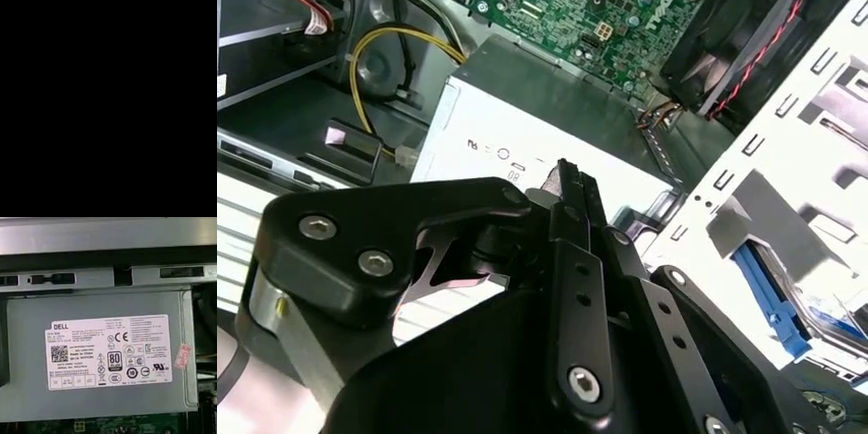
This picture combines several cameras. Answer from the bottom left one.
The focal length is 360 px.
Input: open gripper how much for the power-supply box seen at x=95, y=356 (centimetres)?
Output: A gripper closing on the power-supply box seen at x=95, y=356 needs an opening of about 7.6 cm.
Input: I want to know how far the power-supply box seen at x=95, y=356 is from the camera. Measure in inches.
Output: The power-supply box seen at x=95, y=356 is at a depth of 8.8 in.
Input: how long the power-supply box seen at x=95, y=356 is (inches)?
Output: The estimated length of the power-supply box seen at x=95, y=356 is 4.4 in.
